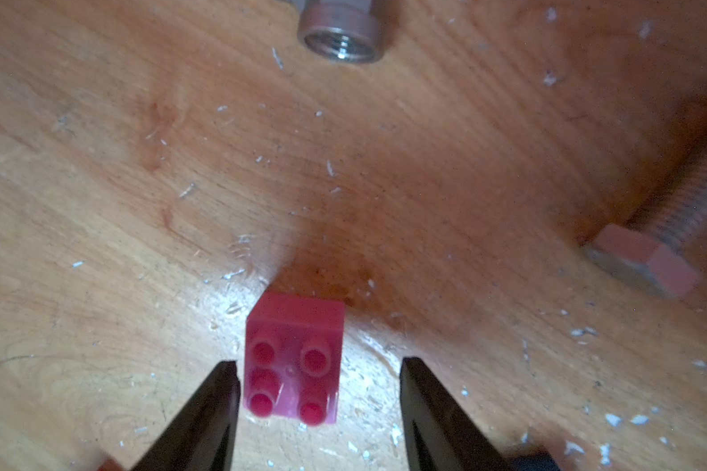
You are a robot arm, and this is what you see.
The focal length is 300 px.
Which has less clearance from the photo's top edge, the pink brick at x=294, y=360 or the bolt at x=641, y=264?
the bolt
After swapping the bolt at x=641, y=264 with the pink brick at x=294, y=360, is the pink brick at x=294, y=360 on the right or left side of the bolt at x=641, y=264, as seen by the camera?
right
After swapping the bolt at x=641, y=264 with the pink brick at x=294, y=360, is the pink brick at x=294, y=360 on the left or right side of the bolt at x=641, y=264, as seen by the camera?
right
